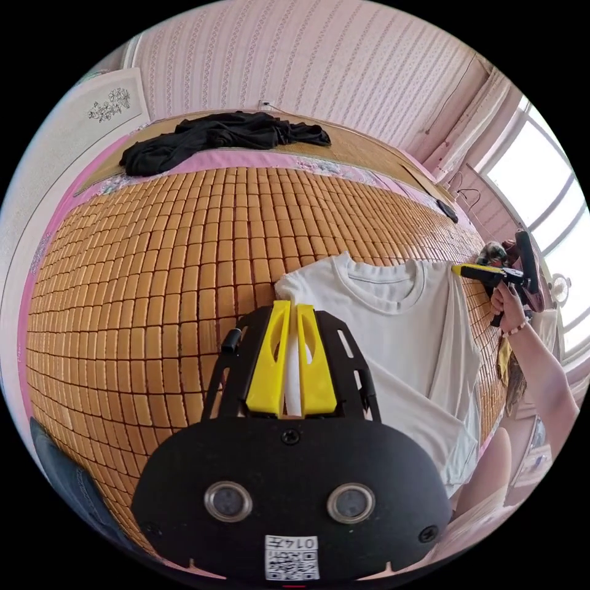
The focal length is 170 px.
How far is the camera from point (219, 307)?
7.80 inches

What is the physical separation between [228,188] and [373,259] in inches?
12.47

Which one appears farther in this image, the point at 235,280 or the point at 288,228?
the point at 288,228

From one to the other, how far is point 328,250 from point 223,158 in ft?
1.267

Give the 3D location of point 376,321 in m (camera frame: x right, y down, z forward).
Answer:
(0.118, 0.029, 0.241)

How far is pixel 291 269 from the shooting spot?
0.243 metres

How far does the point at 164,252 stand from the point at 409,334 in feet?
1.343

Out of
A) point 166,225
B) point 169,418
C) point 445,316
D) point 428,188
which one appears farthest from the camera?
point 428,188

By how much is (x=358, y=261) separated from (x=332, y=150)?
0.574 metres

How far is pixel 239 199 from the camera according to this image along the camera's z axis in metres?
0.279

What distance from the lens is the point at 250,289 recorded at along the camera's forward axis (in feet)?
0.711

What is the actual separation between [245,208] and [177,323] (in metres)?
0.221

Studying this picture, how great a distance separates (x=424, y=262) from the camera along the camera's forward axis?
343 mm

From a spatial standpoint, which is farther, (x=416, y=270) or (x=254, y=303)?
(x=416, y=270)

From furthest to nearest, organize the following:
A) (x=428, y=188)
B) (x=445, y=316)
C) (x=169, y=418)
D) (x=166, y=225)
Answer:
(x=428, y=188), (x=445, y=316), (x=166, y=225), (x=169, y=418)

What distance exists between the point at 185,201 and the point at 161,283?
0.592 feet

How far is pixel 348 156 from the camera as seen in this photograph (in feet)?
1.744

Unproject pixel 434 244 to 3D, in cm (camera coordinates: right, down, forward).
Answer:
(41.8, -17.4, 41.2)

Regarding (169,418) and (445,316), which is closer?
(169,418)

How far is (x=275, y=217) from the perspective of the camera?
27.8 cm

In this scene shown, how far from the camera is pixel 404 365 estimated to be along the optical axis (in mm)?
229

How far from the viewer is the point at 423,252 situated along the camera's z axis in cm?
36.7

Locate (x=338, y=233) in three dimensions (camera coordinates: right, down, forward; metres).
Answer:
(0.076, -0.126, 0.300)
